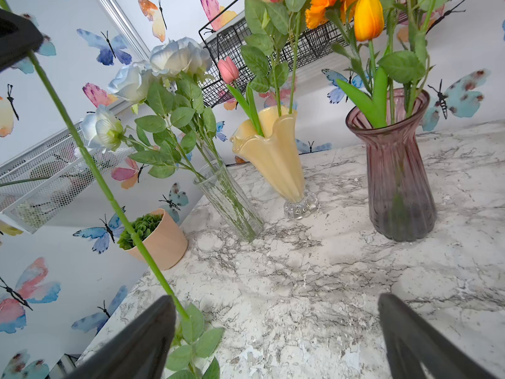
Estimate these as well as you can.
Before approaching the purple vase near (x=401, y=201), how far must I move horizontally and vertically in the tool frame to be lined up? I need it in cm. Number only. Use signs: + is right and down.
19.3, 7.1

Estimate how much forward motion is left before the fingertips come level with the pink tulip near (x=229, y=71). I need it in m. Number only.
0.418

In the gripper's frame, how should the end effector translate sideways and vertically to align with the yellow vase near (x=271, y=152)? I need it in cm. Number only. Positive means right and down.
-0.4, 3.0

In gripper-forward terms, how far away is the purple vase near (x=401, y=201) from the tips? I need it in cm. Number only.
21.6

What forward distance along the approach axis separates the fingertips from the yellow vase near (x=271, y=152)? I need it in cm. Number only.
31.4

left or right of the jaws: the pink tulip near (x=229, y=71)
left

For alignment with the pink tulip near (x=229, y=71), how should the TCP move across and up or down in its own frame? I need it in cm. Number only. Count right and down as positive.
-9.0, -9.3

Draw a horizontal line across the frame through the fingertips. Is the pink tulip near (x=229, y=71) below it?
no

